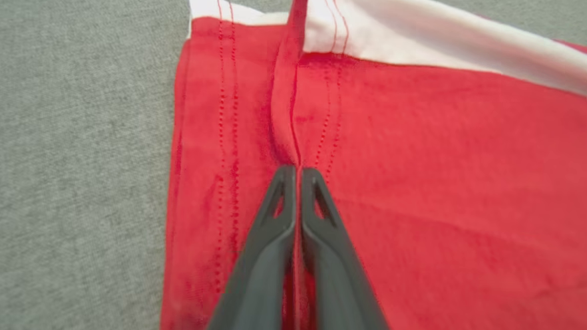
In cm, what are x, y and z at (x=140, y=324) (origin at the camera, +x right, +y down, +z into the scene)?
(-3.8, 4.0, 8.1)

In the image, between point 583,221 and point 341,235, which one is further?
point 583,221

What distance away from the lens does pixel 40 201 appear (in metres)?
0.091

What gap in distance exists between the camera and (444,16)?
0.417 feet

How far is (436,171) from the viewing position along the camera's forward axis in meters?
0.111

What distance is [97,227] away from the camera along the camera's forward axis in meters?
0.090

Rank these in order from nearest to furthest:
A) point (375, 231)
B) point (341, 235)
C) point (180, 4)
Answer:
point (341, 235)
point (375, 231)
point (180, 4)

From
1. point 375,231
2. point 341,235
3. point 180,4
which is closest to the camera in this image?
point 341,235

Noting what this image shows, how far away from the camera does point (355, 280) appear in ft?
0.217

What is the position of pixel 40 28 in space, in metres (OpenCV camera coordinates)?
(-0.103, -0.056, 0.127)

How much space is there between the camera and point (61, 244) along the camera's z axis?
8.6cm

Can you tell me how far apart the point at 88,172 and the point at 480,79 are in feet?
0.488

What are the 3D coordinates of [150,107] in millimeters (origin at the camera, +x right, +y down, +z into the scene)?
(-50, -20, 113)

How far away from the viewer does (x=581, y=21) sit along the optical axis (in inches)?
7.51

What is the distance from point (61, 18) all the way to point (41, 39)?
0.58 inches

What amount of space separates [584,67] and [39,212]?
0.204 meters

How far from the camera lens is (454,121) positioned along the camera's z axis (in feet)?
0.402

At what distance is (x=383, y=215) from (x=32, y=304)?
0.098m

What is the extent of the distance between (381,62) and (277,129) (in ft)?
0.181

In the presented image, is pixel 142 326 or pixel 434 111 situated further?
pixel 434 111

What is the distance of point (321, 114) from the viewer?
0.380ft

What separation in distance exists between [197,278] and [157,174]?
3.5cm

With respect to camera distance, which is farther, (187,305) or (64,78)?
(64,78)
